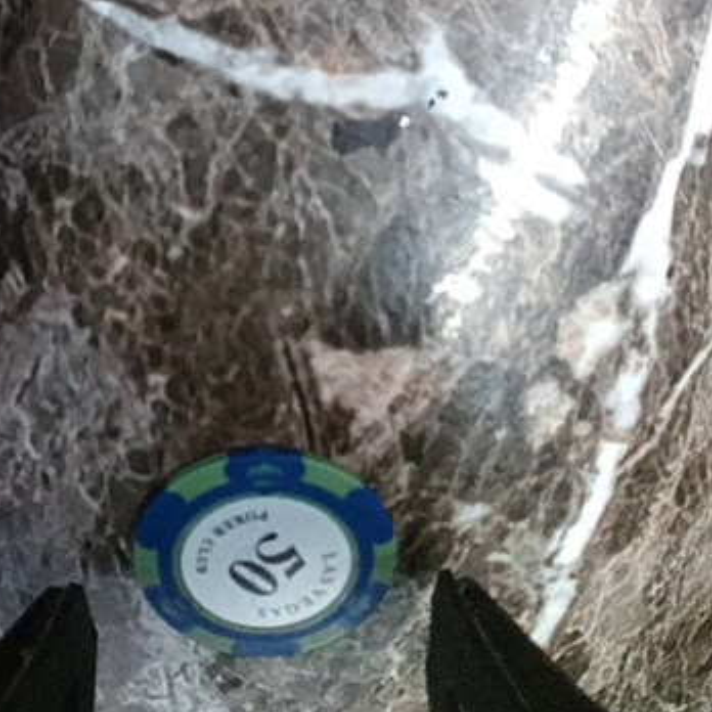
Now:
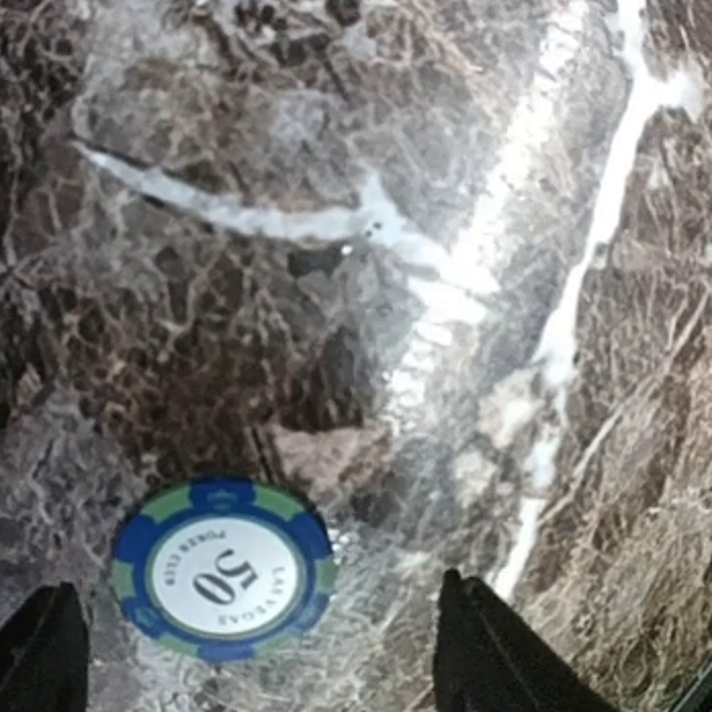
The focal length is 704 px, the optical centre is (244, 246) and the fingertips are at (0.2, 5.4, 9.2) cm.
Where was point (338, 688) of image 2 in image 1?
[374, 662]
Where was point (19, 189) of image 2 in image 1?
[4, 45]
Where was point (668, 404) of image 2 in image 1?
out of view
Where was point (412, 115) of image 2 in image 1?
out of view
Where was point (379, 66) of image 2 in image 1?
out of view
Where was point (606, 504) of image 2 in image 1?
[693, 452]
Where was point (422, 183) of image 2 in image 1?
[496, 44]
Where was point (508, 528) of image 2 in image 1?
[583, 477]
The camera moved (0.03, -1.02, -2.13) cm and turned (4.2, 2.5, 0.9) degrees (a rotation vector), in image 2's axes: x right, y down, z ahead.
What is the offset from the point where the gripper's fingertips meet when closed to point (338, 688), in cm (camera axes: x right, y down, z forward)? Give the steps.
Match in image 1: (374, 662)
Lens distortion: too large to triangulate
Depth by eye ≈ 12.3 cm
Right of the camera ≈ 1.9 cm
Down from the camera ≈ 9.0 cm
Offset = (right, down, depth) - fingertips = (1.9, 9.0, 12.3) - (0.2, 5.4, 9.2) = (1.7, 3.6, 3.1) cm
Would the fingertips close on that exact spot? no
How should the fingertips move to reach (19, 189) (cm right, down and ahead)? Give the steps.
Match in image 1: (4, 45)
Lens distortion: too large to triangulate
Depth by eye ≈ 10.7 cm
Right of the camera = (x - centre x) · depth / focal length = (19 - 244) · 10.7 / 704 = -3.4 cm
Down from the camera = (y - centre y) · depth / focal length = (189 - 246) · 10.7 / 704 = -0.9 cm
Offset = (right, down, depth) - fingertips = (-3.4, -0.9, 10.7) - (0.2, 5.4, 9.2) = (-3.6, -6.3, 1.5) cm
Would the fingertips close on that exact spot? no
